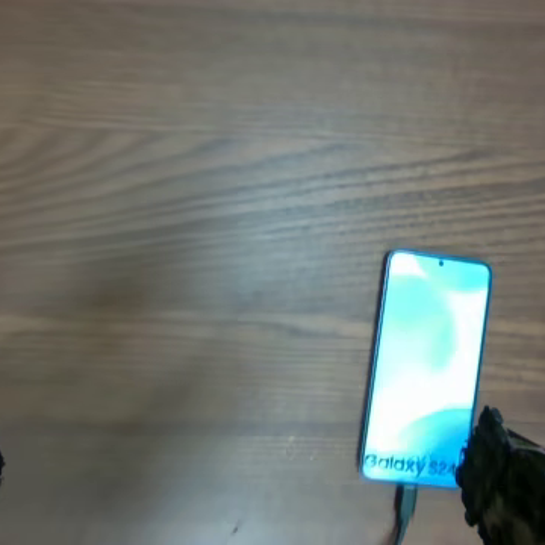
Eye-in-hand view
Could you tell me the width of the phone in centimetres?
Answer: 7.6 centimeters
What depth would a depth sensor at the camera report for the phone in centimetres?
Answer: 33.8 centimeters
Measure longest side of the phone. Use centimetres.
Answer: 15.7 centimeters
